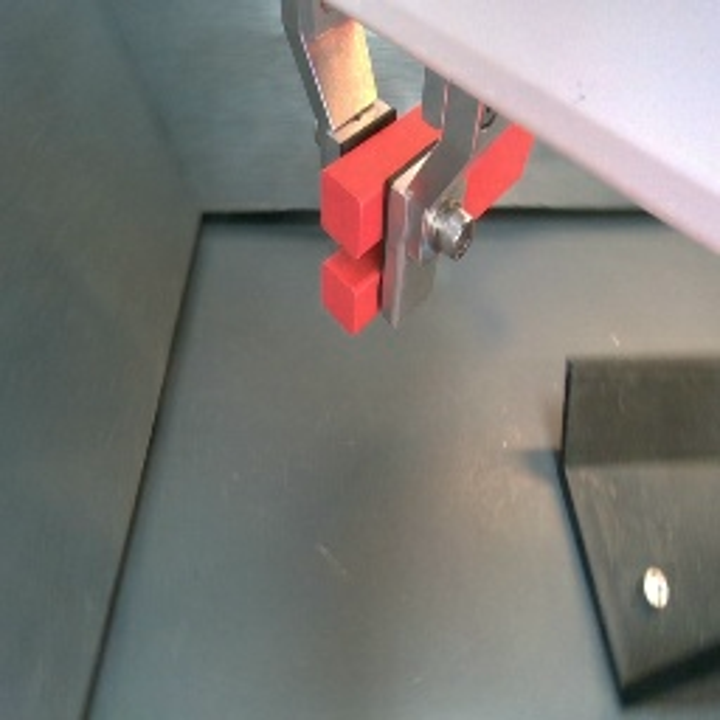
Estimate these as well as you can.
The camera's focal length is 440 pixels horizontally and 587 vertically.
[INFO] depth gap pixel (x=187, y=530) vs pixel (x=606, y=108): 14.1cm.
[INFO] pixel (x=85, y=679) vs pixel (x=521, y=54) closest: Pixel (x=521, y=54).
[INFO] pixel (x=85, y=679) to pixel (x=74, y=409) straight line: 8.2cm.
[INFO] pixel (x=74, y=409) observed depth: 19.3cm.
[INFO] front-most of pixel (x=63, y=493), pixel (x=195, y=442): Pixel (x=63, y=493).
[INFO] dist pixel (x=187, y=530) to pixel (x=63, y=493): 5.2cm.
